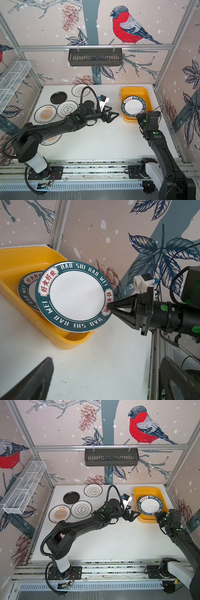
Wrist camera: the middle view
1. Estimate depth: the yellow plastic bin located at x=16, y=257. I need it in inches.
approx. 15.3 inches
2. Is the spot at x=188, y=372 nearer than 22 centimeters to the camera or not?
no
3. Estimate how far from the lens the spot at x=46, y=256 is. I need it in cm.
approx. 46.9 centimeters
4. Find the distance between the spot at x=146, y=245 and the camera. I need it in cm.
approx. 44.8 centimeters
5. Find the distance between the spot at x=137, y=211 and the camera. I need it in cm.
approx. 41.5 centimeters
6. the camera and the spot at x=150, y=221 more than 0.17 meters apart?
yes
